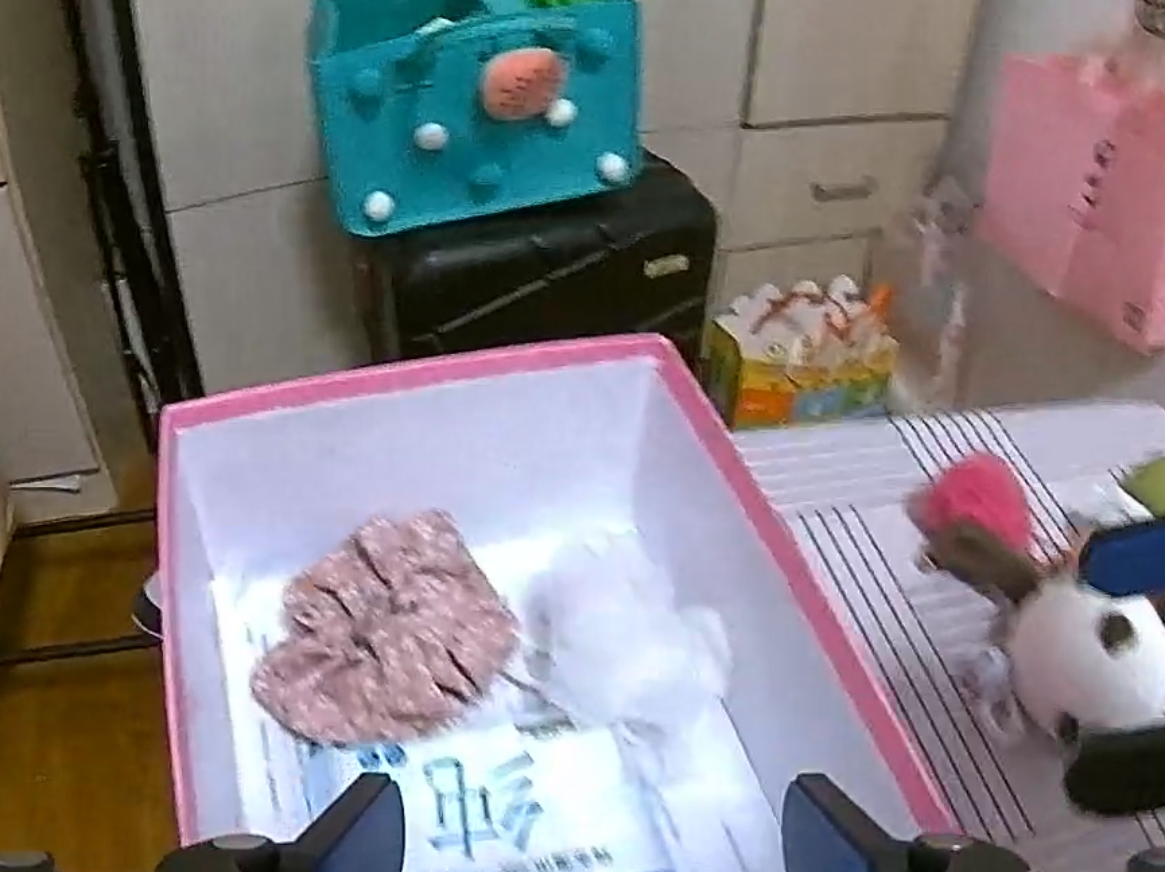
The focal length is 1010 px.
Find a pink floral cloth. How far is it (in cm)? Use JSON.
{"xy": [396, 643], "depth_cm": 36.6}
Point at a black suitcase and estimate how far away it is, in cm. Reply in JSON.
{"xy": [613, 260], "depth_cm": 93.4}
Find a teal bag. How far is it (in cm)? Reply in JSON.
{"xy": [486, 90], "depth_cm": 76.4}
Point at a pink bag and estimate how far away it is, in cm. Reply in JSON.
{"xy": [1099, 194], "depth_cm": 93.3}
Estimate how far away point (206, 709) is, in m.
0.311
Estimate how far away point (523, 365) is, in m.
0.388
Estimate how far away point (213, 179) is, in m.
0.926
